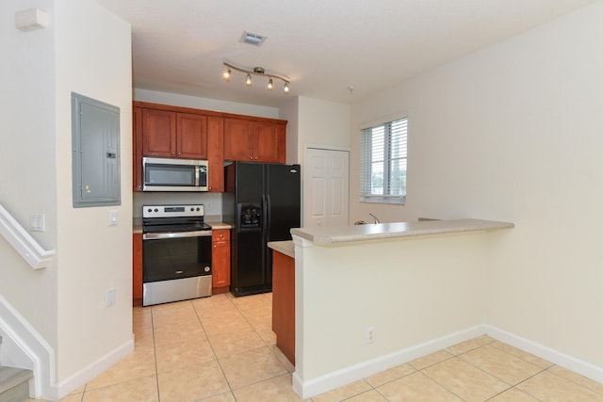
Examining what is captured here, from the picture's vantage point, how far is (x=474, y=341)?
8.96 feet

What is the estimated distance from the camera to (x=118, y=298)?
242 cm

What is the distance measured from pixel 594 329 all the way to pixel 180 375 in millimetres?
3019

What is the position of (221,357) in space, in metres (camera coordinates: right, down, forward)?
(-0.64, 1.26, 2.45)

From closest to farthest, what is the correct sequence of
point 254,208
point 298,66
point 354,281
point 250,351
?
point 354,281 < point 250,351 < point 298,66 < point 254,208

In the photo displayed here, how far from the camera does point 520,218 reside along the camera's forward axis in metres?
2.60

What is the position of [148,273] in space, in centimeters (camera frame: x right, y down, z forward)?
(-178, 84, 354)

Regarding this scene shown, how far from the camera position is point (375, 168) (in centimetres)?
430

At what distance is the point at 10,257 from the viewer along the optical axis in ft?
6.44

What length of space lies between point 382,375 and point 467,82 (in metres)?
2.76

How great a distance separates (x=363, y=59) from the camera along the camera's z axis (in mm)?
3129

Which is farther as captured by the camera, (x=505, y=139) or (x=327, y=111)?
(x=327, y=111)

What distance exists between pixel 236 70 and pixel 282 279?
2345 mm

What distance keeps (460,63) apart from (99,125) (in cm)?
328

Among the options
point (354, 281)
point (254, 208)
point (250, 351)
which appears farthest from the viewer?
point (254, 208)

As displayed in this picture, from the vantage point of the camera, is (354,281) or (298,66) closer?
(354,281)

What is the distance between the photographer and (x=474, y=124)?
2932 mm

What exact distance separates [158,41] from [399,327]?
322 centimetres

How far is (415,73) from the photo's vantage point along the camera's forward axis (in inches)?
137

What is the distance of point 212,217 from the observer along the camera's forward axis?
14.7 ft

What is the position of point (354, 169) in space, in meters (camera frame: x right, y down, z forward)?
(0.82, -0.48, 4.67)

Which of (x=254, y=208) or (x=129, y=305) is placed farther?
(x=254, y=208)

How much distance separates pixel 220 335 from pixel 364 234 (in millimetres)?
1833
